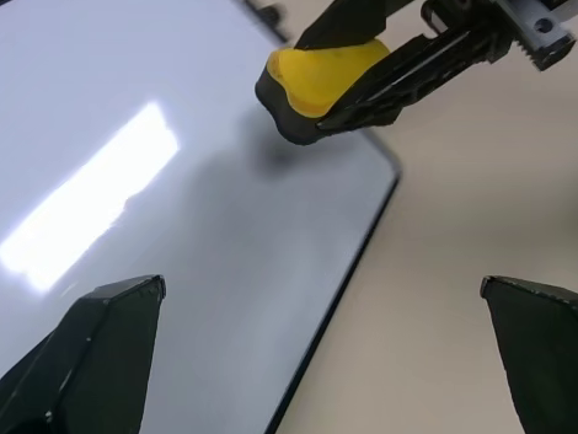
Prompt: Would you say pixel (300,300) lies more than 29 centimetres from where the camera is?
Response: no

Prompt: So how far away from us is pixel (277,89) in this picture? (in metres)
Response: 0.194 metres

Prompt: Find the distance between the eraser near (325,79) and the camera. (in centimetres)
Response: 19.4 centimetres

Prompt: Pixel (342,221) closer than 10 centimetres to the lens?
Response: no

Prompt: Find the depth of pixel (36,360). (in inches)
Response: 2.5 inches

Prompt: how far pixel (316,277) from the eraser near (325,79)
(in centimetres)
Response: 9.1 centimetres

